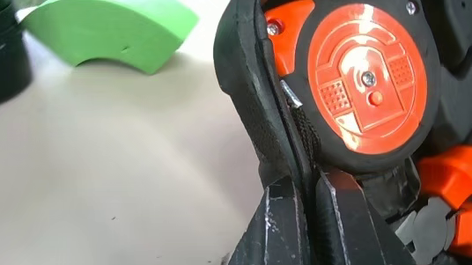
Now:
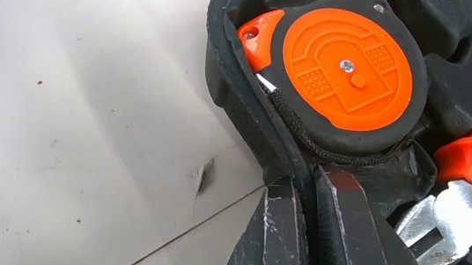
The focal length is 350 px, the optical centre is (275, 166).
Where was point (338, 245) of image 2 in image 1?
on the gripper
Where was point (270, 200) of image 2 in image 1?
on the gripper
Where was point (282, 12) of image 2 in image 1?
moved
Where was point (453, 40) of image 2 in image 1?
moved
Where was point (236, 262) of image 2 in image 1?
on the gripper
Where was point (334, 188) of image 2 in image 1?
on the gripper
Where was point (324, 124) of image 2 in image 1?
moved
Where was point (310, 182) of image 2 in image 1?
on the gripper
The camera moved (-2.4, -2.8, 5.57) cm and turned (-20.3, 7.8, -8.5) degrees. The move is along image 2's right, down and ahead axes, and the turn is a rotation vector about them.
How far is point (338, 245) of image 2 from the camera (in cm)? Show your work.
Same point in image 1: it moves with the camera, so can't triangulate
Estimated depth ≈ 6.3 cm
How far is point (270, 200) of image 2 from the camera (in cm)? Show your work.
Same point in image 1: it moves with the camera, so can't triangulate
Estimated depth ≈ 7.7 cm
